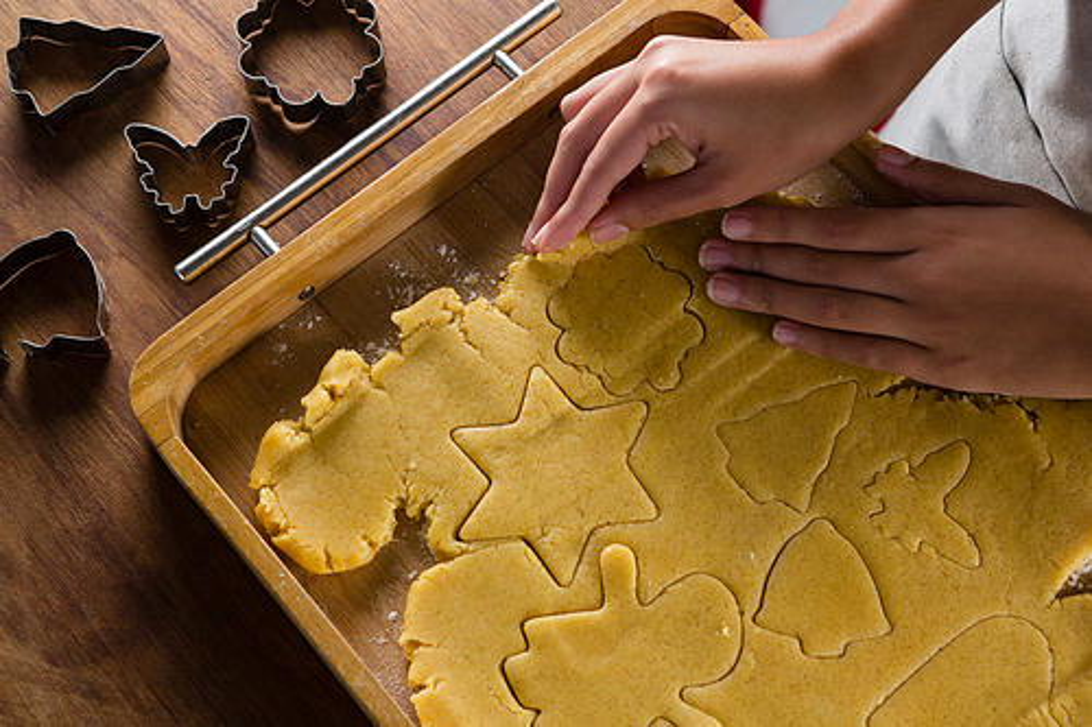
Distance of the metal cookie cutter at (193, 156) from the lens? No need to be exact.
Answer: 47 cm
For the log: distance between the metal cookie cutter at (193, 156) and the star-shaped dough cutout at (555, 474)? No need to be exact.
Answer: 19 cm
The star-shaped dough cutout at (555, 474) — real length? No need to be exact.
Answer: 8 cm
